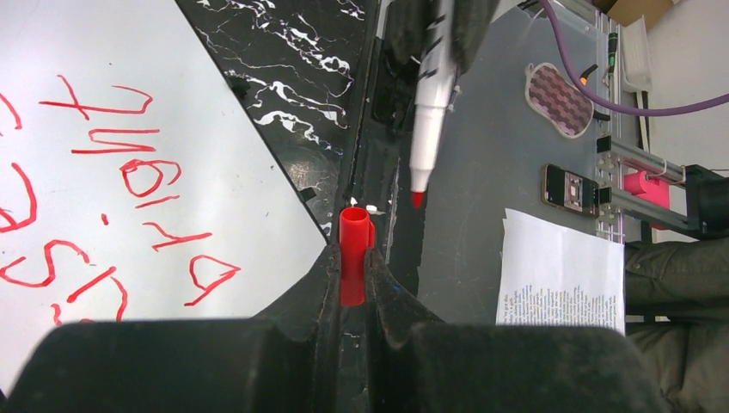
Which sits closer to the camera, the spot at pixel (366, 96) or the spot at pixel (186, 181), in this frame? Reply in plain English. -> The nearer one is the spot at pixel (186, 181).
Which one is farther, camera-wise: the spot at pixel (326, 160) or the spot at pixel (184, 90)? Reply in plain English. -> The spot at pixel (326, 160) is more distant.
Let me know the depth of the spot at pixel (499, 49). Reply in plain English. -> The spot at pixel (499, 49) sits about 66.3cm away.
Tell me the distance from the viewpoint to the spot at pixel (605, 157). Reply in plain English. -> Roughly 74.1cm from the viewpoint.
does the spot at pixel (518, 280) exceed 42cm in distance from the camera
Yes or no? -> yes
